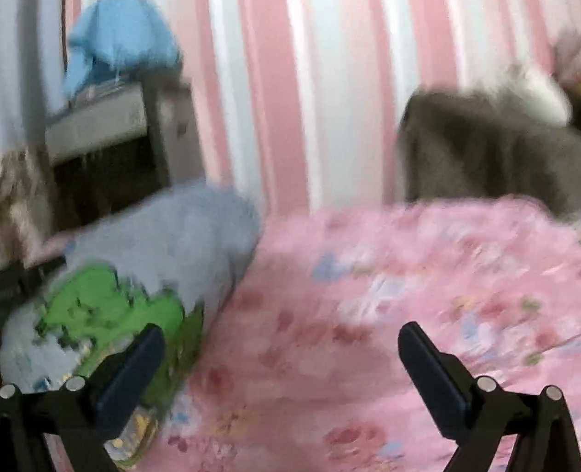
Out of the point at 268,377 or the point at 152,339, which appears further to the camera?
the point at 268,377

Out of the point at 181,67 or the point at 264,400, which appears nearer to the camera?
the point at 264,400

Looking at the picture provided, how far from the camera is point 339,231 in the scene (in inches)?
15.27

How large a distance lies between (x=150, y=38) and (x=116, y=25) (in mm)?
121

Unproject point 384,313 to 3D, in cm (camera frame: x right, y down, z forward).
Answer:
(8.4, 6.9, 23.6)

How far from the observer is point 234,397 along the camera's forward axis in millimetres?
173

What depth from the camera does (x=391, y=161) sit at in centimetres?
86.8

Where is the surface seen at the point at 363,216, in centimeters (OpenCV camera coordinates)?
(11.2, -2.9, 42.4)

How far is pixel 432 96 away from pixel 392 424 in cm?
75.7

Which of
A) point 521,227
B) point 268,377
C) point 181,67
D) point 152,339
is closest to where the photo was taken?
point 152,339

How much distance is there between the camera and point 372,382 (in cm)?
17.3

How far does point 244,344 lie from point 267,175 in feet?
2.482

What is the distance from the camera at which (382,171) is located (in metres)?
0.886

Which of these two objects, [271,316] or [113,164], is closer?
[271,316]

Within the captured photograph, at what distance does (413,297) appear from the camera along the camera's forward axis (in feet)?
0.815

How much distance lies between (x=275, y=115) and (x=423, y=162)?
0.468 m

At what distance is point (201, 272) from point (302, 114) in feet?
2.383

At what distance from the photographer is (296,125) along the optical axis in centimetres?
83.7

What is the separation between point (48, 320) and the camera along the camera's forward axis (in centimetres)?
12.8

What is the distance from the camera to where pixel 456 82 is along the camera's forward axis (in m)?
0.718

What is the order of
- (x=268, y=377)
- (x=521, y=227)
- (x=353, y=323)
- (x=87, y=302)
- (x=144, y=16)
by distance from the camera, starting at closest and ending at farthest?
(x=87, y=302) < (x=268, y=377) < (x=353, y=323) < (x=521, y=227) < (x=144, y=16)

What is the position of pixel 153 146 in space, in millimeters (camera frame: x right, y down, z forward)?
(-303, -203, 557)

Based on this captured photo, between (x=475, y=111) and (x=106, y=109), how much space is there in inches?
31.70
